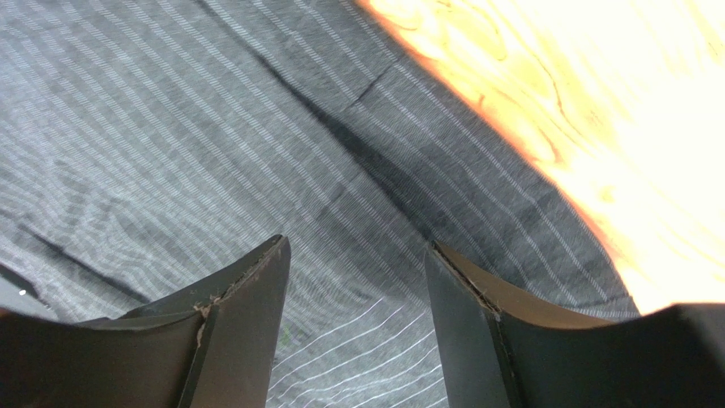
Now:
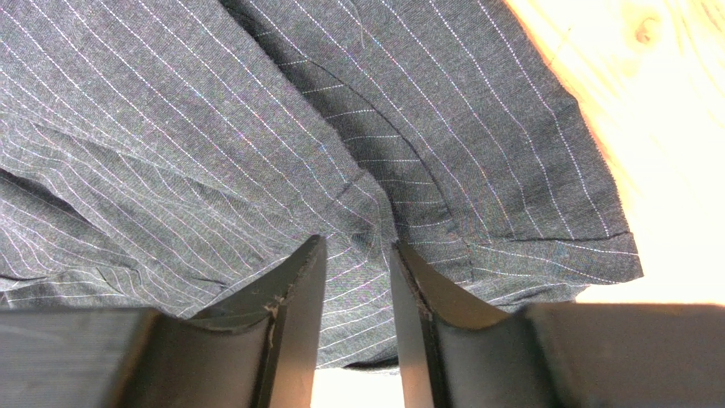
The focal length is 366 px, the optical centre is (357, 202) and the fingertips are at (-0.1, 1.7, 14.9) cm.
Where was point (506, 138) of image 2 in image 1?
[500, 225]
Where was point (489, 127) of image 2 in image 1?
[485, 214]
